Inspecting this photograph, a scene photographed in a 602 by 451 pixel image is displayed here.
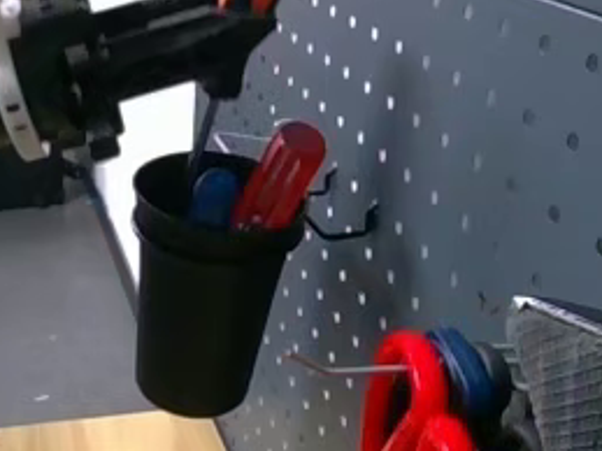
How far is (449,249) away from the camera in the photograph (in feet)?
1.17

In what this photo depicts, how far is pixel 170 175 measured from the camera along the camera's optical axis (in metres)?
0.43

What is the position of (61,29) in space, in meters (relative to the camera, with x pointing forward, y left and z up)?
(0.339, 0.090, 0.075)

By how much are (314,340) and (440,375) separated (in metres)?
0.18

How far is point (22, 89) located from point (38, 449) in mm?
409

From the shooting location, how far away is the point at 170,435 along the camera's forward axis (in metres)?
0.70

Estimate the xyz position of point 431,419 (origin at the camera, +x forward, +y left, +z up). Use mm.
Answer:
(309, -41, -64)

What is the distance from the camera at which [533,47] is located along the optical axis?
1.003 ft

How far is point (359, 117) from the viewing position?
42.3 centimetres

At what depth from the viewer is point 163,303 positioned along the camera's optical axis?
427mm

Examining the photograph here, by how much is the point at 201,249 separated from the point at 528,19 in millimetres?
166

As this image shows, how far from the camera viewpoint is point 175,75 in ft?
1.20

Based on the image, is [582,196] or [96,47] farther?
[96,47]

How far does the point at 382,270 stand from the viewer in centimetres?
41.2

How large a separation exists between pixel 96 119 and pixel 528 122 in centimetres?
15.8

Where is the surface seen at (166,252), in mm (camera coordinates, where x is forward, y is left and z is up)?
(408, 61, -12)

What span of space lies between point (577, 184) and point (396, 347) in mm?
93

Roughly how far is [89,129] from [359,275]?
14.8cm

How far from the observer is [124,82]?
1.166ft
